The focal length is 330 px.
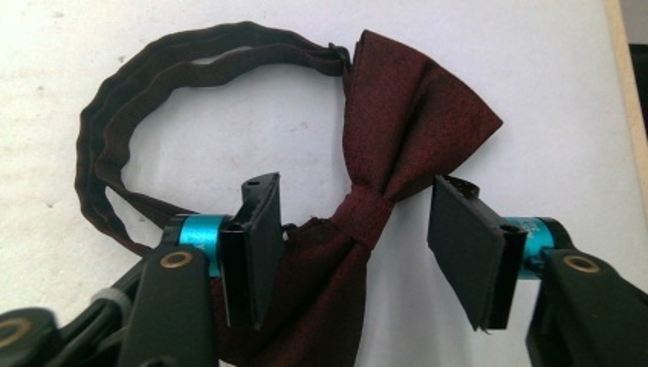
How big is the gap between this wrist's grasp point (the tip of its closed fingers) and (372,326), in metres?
0.042

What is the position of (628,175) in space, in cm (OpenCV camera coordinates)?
(11.0, -0.3, 11.9)

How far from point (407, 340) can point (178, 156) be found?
10.8 cm

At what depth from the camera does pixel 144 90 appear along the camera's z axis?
0.408ft

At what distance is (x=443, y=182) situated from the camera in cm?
9.1

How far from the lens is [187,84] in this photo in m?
0.132

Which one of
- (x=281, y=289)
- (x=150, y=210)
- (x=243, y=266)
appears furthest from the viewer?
(x=150, y=210)

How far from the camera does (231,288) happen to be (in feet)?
0.226

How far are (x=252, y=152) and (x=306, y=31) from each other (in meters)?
0.055

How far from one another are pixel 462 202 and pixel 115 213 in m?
0.123

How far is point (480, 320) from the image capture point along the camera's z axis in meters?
0.071

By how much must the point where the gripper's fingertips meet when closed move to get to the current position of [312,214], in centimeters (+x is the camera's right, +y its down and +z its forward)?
(-1.4, 0.4, 0.9)

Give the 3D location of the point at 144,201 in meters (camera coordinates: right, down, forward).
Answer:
(-0.061, 0.006, 0.112)

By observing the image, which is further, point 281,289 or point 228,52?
point 228,52

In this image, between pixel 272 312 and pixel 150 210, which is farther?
pixel 150 210

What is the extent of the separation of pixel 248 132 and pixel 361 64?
0.173ft

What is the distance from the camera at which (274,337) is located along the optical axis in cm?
9.1

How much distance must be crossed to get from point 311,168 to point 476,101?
0.061 meters

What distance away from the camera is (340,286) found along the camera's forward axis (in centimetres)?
9.6

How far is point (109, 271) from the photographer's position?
123 mm

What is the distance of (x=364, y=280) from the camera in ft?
0.307

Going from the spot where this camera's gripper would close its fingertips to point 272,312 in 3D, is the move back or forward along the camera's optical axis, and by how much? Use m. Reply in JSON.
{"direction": "back", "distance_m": 0.024}

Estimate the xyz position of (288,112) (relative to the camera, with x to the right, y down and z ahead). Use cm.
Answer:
(-1.4, -2.8, 13.0)

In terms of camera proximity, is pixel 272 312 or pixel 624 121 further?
pixel 624 121

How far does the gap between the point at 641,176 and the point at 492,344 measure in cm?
8.1

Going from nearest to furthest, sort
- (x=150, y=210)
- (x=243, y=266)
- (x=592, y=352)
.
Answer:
(x=592, y=352) → (x=243, y=266) → (x=150, y=210)

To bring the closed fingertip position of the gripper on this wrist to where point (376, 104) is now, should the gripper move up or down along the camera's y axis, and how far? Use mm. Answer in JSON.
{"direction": "up", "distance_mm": 33}
